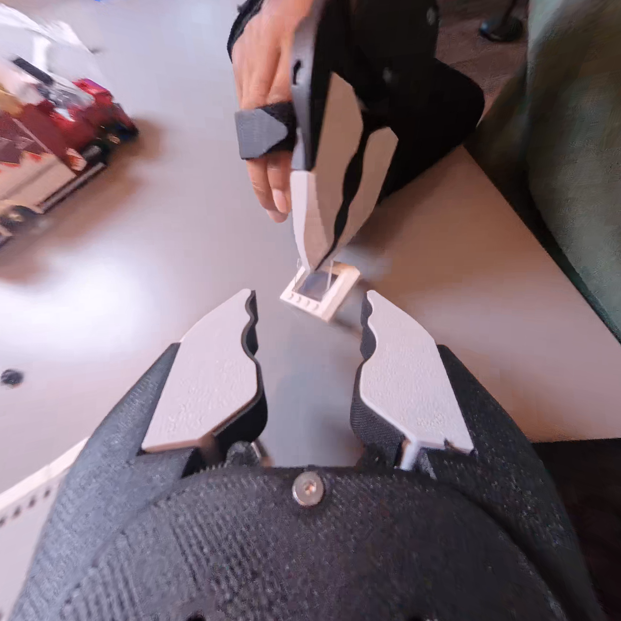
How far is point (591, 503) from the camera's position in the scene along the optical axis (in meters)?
0.120

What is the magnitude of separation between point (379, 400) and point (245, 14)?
0.695 feet

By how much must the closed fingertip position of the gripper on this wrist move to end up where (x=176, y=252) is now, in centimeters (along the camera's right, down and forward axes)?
(-10.5, -3.6, 6.0)

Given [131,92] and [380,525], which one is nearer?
[380,525]

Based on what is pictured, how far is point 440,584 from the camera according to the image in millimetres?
39

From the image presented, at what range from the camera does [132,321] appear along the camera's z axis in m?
0.185

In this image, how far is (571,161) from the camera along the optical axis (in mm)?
165

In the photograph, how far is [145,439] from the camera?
62 mm

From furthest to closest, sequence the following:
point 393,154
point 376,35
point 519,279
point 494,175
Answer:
1. point 494,175
2. point 519,279
3. point 393,154
4. point 376,35

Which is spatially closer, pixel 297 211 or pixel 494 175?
pixel 297 211

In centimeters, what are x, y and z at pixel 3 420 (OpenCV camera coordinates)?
(-19.4, 6.9, 16.4)

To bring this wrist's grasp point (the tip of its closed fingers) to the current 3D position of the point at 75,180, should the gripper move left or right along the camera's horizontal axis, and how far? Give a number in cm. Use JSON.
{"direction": "left", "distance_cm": 20.3}

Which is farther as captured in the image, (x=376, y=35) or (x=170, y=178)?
(x=170, y=178)

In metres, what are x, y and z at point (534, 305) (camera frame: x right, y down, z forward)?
(0.151, -0.004, 0.175)

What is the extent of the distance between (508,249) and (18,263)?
1.235 feet

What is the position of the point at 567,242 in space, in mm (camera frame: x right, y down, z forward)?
(172, -45, 175)

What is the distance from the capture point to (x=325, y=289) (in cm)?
15.9

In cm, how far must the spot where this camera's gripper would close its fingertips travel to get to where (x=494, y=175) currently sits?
20.0

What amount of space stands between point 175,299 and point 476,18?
237.7cm

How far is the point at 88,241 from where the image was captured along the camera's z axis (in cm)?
21.1

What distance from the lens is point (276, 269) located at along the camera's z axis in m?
0.195

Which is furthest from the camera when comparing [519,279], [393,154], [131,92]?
[131,92]

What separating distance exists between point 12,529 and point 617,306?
0.363m

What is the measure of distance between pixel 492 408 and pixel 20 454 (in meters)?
0.247

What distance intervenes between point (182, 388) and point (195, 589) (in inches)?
1.77

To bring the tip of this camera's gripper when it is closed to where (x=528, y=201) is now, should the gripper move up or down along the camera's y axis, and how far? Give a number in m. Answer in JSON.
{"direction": "up", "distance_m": 0.076}

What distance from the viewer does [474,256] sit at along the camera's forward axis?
191 millimetres
